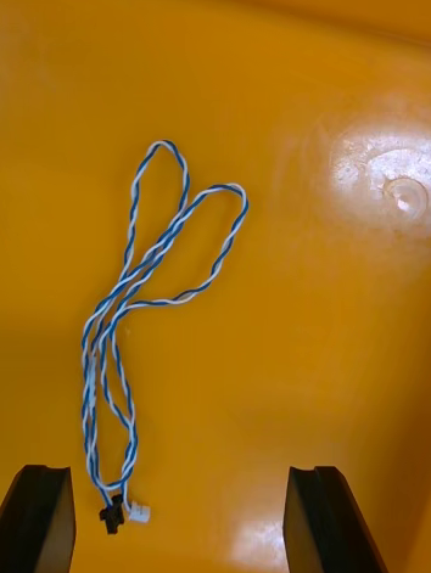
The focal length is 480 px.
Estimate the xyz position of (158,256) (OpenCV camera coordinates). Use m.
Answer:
(-0.021, -0.011, 0.176)

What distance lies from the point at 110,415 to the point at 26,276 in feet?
0.209

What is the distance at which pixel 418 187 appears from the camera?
181 millimetres

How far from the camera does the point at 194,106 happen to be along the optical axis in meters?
0.167

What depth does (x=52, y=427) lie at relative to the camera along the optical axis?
192mm

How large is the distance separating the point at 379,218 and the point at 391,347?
0.170ft

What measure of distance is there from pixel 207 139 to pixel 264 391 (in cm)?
10.0

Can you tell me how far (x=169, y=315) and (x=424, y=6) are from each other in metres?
0.134

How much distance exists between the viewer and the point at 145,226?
175 millimetres

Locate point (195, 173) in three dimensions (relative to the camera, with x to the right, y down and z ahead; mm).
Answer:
(-7, -41, 172)

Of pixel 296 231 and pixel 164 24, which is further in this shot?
pixel 296 231

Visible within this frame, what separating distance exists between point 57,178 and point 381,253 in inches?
4.89

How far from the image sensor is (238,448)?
0.659 ft

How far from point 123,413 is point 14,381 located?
4.5 cm

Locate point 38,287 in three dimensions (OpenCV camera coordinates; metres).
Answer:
(-0.067, 0.000, 0.178)

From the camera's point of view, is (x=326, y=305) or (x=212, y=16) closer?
(x=212, y=16)

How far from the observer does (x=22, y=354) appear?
0.602 feet

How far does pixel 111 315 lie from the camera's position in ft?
0.599

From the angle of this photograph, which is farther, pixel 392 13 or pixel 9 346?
pixel 9 346

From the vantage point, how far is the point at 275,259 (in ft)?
0.600

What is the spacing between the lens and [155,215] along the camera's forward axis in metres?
0.175
